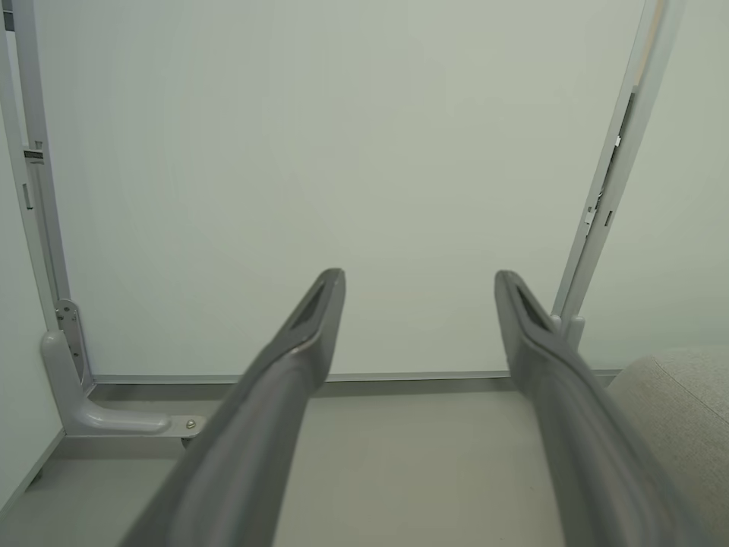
When pixel 461,284 and pixel 149,231 are compared by camera distance, the farther is pixel 461,284.
When pixel 487,93 and pixel 266,372 are compared by camera distance, the farther is pixel 487,93.
Pixel 398,169 and pixel 20,449 sit about 685 mm from each other.
The camera sees pixel 20,449 at a depth of 534 mm.
Measured from the camera, pixel 116,173 is 612 mm away.
Seen from the camera, pixel 398,169 lies at a depth of 655 mm.
